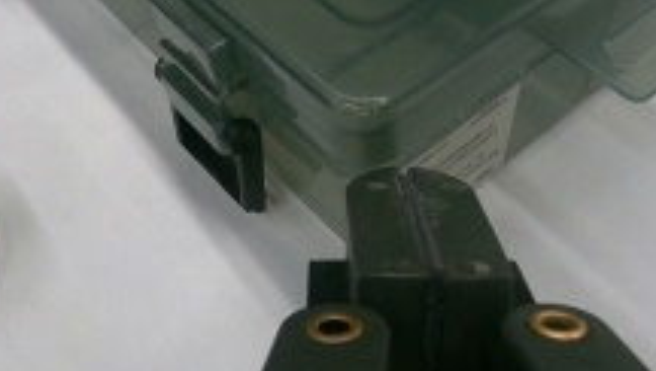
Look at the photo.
how far away is the spot at column 590, row 214 from the camera in this shot
(A) 0.231 meters (B) 0.135 meters
Answer: B
how far away is the spot at column 502, row 275 from the camera in this shot
(A) 0.043 meters (B) 0.075 meters
Answer: B
how far away is the spot at column 423, row 284 from the camera in this shot
(A) 0.075 meters (B) 0.149 meters
Answer: A
how far away is the spot at column 408, row 290 from the camera in this shot
(A) 0.124 meters (B) 0.333 meters (C) 0.203 meters (D) 0.076 meters
Answer: D
how far away is the spot at column 523, row 77 from the camera in this shot
(A) 0.204 meters (B) 0.065 meters (C) 0.115 meters
Answer: C
